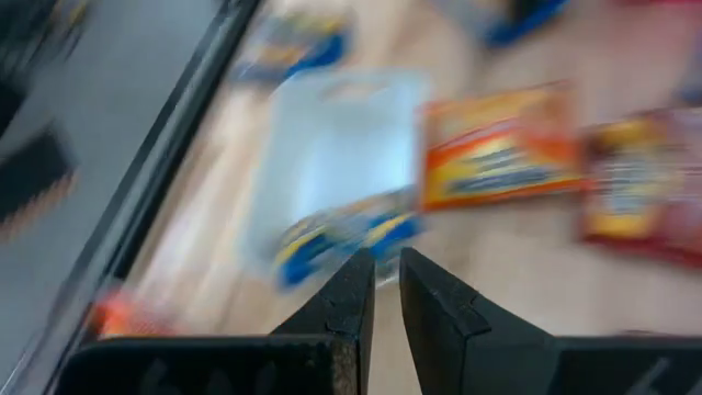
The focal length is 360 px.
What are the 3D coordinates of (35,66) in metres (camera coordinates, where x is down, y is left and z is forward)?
(-0.815, 1.930, 2.132)

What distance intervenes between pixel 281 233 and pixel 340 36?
0.255 m

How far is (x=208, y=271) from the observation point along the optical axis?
0.376 m

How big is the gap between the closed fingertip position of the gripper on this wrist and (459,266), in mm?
232

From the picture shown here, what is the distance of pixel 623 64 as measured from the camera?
362 millimetres

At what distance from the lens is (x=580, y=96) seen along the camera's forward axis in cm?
35.9

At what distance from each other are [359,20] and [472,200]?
0.298 metres

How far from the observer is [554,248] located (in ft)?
1.015

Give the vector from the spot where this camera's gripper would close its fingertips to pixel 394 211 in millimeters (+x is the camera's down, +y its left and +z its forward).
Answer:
(-10, -24, 190)

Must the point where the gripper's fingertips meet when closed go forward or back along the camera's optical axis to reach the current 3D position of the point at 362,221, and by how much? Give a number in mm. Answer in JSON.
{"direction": "forward", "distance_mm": 176}

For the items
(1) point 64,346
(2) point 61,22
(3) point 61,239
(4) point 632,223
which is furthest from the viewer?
(2) point 61,22

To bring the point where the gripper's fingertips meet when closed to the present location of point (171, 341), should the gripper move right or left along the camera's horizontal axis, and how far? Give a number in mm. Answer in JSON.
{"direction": "left", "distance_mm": 28}

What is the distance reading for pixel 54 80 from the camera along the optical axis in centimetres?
203.9

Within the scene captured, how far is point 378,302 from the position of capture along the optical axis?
1.068 feet

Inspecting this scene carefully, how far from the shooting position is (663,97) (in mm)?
340

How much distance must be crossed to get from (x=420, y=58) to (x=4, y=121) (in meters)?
2.556

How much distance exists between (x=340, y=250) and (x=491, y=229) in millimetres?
150

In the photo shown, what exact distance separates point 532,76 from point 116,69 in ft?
7.416

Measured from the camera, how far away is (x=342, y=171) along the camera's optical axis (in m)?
0.382

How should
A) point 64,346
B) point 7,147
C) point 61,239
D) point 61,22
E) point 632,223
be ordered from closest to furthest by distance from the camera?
point 632,223, point 64,346, point 61,239, point 7,147, point 61,22

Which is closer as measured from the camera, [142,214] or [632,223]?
[632,223]

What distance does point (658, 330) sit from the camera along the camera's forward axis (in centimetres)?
27.0

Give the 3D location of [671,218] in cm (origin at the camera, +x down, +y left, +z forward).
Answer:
(1.4, -24.5, 27.2)

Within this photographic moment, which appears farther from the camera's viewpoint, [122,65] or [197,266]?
[122,65]

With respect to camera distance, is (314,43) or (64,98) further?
(64,98)

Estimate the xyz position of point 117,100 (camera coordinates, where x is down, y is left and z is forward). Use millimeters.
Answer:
(-528, 1242, 1849)

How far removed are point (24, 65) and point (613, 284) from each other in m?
3.053
